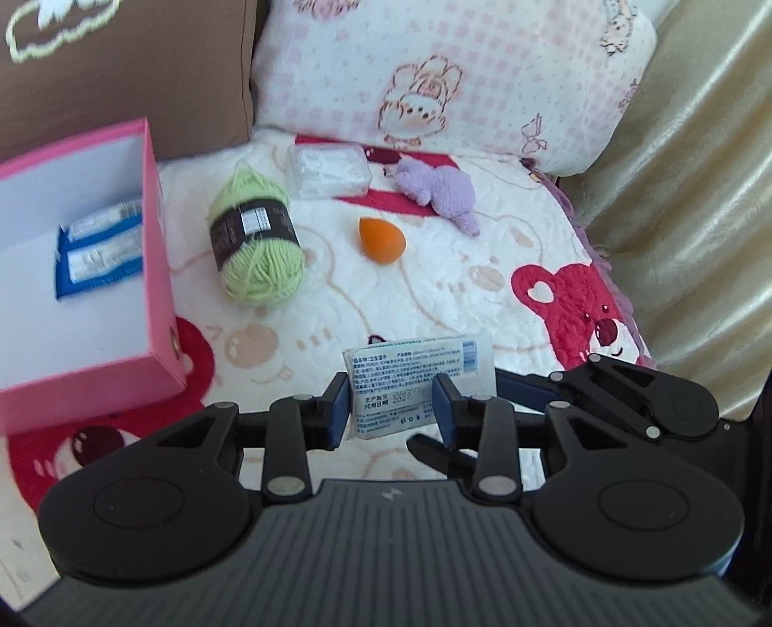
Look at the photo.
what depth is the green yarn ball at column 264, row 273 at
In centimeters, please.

Its depth is about 25.5 cm.

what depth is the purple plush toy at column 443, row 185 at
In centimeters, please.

Its depth is about 40.7 cm.

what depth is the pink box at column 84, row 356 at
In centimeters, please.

Its depth is about 22.3 cm.

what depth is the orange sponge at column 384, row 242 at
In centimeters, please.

Its depth is about 34.9 cm.

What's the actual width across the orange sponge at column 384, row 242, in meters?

roughly 0.043 m

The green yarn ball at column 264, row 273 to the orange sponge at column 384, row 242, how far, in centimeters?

My estimate is 13.3 cm.

